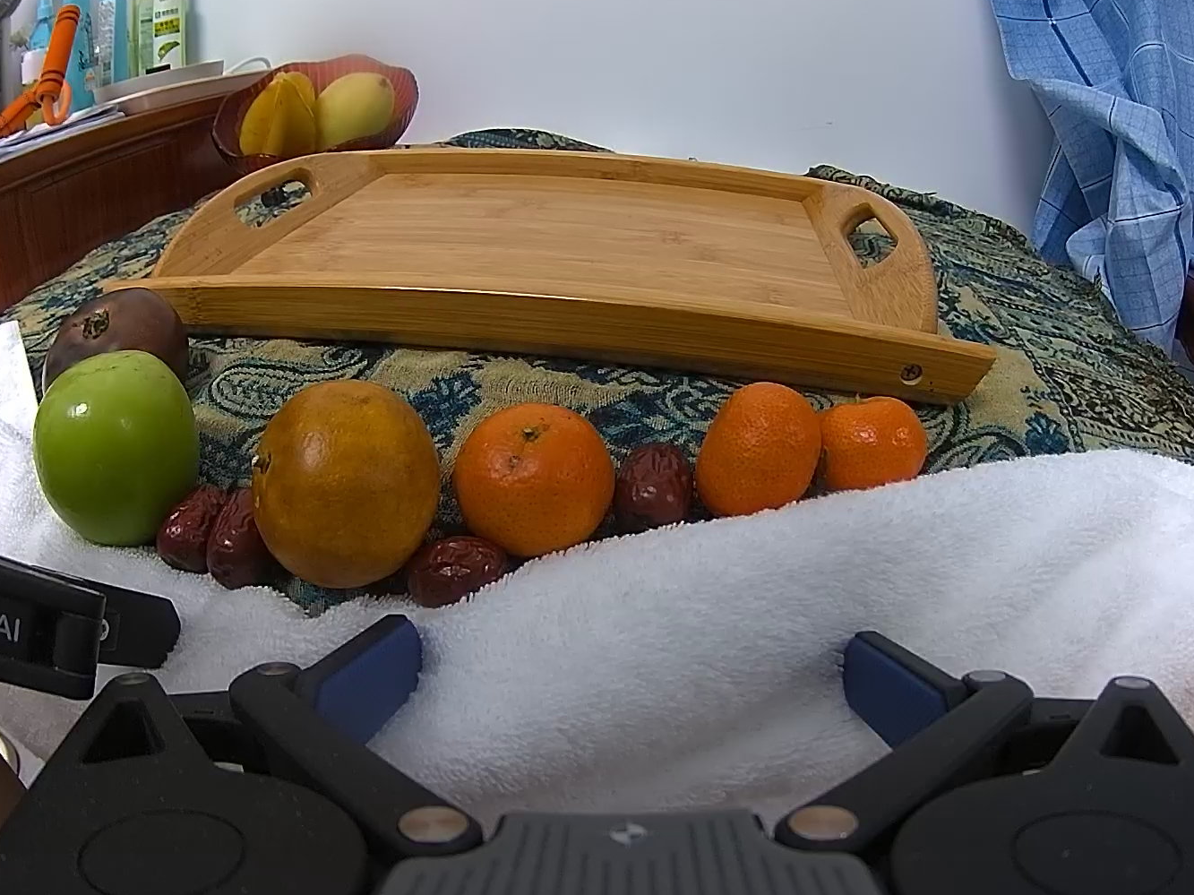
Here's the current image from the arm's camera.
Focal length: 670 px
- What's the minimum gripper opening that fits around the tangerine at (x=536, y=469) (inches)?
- Looks like 1.6 inches.
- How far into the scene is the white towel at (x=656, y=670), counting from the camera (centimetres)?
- Somewhere near 13.5 centimetres.
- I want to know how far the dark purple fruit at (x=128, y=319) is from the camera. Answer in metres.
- It's roughly 0.189 metres from the lens.
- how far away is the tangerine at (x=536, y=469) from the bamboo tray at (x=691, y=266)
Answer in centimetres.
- Best guess: 17.7 centimetres.
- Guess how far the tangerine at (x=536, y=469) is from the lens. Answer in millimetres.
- 160 millimetres from the camera.
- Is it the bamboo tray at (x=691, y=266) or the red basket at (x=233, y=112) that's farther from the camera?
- The red basket is more distant.
